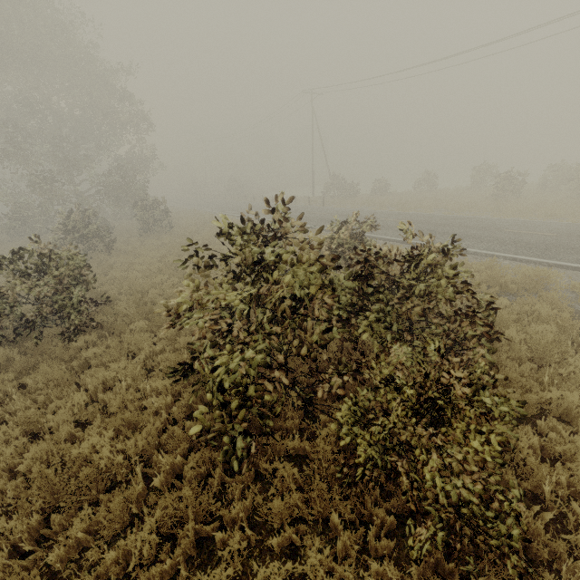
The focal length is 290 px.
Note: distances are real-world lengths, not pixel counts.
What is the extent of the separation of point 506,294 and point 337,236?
5365 millimetres

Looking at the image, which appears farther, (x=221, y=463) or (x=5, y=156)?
(x=5, y=156)

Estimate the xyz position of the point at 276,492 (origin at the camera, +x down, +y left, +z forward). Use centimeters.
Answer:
(290, 19, 415)

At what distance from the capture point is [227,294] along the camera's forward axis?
3893 mm

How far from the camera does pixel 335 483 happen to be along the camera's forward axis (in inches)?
156

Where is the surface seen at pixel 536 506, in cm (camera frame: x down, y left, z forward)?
(263, -299, 352)

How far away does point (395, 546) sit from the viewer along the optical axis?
3441 millimetres

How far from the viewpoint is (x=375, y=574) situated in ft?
10.4

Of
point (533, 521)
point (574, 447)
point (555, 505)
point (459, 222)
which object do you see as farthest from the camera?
point (459, 222)

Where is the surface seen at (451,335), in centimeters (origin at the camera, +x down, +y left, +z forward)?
(79, -278, 498)

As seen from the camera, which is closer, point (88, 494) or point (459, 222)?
point (88, 494)

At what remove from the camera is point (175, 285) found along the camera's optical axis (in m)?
11.2

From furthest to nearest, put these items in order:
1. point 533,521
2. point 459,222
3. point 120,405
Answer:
point 459,222 > point 120,405 > point 533,521

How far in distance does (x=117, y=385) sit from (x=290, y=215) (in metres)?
21.3

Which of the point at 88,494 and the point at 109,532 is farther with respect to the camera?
the point at 88,494

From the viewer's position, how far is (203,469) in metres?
4.36

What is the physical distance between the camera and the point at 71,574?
3486mm

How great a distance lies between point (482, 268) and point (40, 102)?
99.7 ft

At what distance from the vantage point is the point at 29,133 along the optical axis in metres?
21.7

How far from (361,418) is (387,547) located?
4.80 feet

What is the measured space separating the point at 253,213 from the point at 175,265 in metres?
10.2

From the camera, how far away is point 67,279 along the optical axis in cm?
799

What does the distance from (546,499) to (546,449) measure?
730mm
